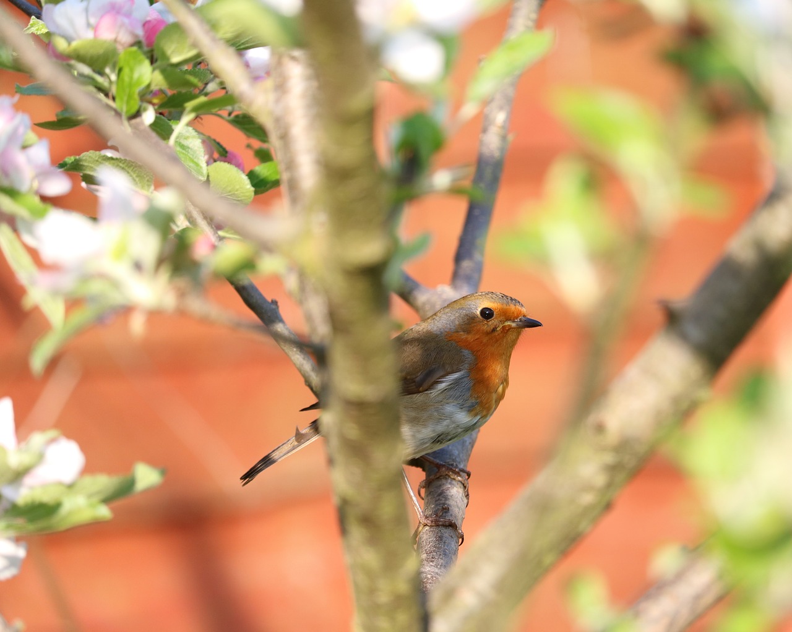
The camera sees the bird at [443, 375] at a depth of 18.7 in.
The range from the camera to the point at [12, 169] is 9.4 in.
The point at [94, 25] sits 10.1 in from the camera.
From where the picture was taken, the point at [4, 385] is about 23.1 in away.
